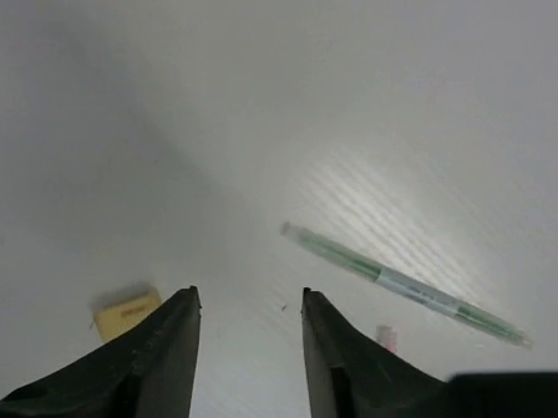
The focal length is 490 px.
What distance along the pointing axis separates the jaws from the thin green pen?

The thin green pen is 6.6cm ahead.

Is the thin green pen left or right of the robot hand?

I'd say right.

